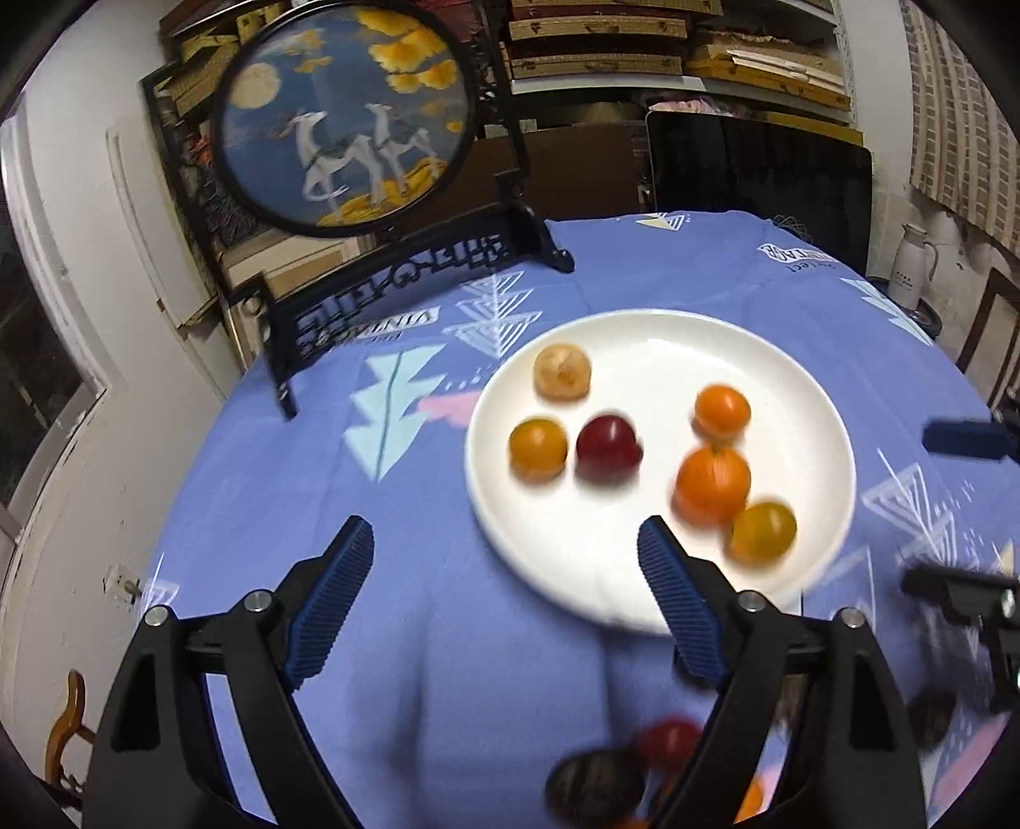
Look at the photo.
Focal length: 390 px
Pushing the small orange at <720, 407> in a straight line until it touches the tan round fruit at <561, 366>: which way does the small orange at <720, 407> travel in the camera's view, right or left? left
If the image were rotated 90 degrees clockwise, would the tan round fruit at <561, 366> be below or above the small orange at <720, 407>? above
